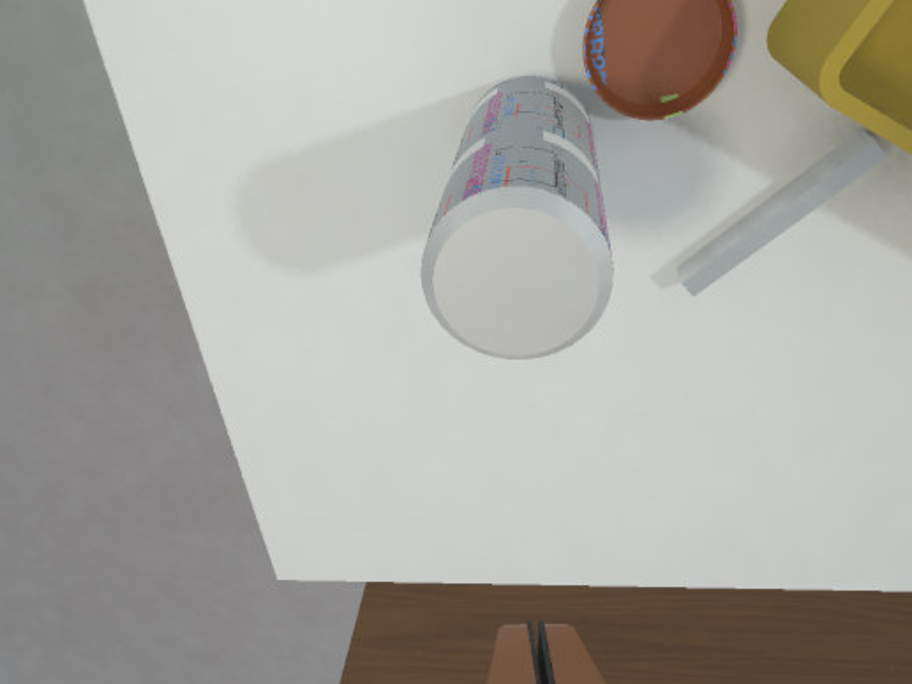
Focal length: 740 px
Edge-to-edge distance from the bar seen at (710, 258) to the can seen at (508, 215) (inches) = 2.5
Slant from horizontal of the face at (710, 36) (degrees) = 1
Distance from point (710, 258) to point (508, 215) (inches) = 6.3
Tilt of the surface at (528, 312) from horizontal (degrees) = 0
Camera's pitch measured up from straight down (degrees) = 33
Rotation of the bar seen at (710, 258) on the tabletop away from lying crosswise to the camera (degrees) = 46
